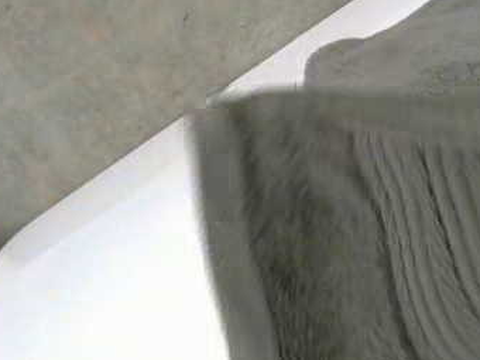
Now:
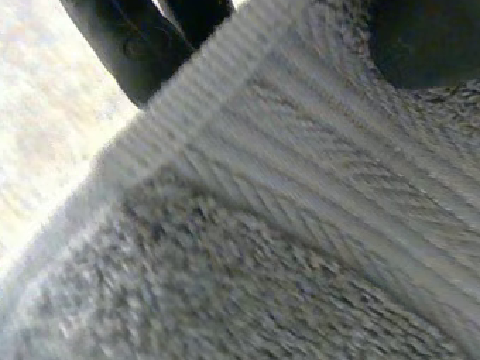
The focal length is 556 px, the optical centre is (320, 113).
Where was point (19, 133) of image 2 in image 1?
out of view
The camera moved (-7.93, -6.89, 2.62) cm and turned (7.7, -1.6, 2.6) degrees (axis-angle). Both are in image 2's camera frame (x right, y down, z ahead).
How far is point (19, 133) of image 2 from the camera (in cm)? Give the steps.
In image 1: out of view, so can't triangulate
Estimated depth: about 59.5 cm
